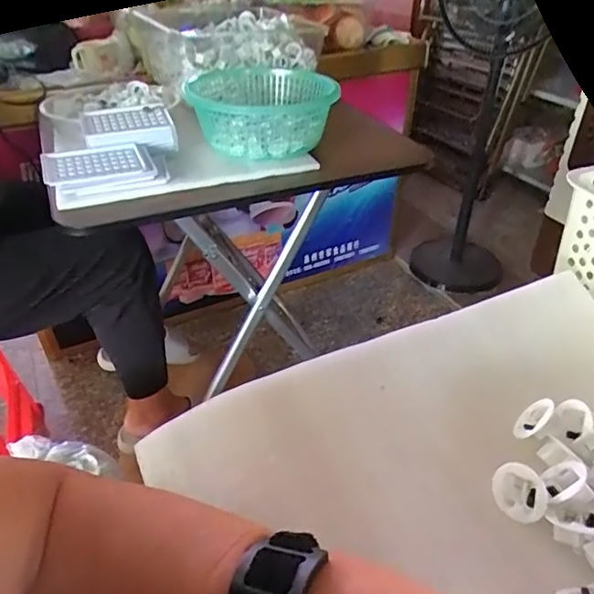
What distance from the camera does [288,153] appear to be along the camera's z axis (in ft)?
2.60

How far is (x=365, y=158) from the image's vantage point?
115.1cm

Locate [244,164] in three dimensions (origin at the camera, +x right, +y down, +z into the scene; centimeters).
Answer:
(-8.2, -20.7, 80.3)

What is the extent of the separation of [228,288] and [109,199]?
2.837 feet

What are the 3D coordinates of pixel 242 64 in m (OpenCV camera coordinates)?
(-0.102, -0.438, 0.966)

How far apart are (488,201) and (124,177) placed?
183.5cm

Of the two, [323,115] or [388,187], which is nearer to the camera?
[323,115]

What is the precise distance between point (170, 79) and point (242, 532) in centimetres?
89.3

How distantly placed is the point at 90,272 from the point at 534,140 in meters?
2.17

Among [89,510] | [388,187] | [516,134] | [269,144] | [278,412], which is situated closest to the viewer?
[89,510]

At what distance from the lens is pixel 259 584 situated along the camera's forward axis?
21.8 centimetres

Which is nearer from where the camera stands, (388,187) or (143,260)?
(143,260)

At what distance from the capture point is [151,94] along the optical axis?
3.061 feet

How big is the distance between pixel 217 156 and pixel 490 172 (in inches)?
64.51

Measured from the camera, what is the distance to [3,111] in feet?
3.59

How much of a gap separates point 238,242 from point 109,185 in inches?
30.30

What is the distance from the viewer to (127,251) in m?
0.75

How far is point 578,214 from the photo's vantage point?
1.475 ft

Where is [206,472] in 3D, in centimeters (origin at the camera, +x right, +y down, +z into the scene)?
(-6.5, 12.6, 36.9)

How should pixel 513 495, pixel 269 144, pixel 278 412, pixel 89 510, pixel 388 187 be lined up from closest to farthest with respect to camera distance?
pixel 89 510
pixel 513 495
pixel 278 412
pixel 269 144
pixel 388 187

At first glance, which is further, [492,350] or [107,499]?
[492,350]

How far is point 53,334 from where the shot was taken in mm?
1342

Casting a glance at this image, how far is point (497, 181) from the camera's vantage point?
2184 millimetres
